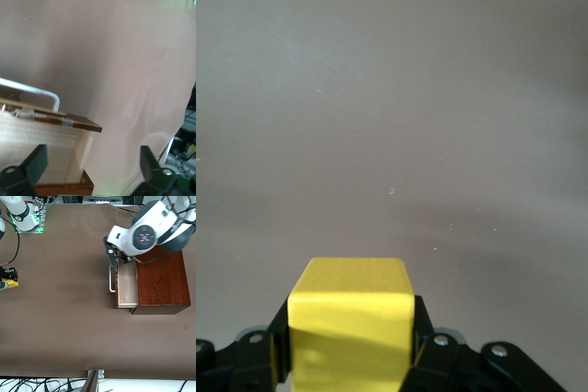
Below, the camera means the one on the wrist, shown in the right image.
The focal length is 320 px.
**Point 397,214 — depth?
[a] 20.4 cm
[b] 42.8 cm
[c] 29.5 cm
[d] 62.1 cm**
b

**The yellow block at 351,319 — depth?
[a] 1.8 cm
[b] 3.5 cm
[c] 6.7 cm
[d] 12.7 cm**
d

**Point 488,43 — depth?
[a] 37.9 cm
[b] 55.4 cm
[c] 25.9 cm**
a

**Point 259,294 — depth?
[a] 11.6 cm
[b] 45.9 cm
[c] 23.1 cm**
b

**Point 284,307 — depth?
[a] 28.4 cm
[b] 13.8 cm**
b

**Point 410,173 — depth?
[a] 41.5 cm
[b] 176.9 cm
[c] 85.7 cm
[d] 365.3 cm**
a

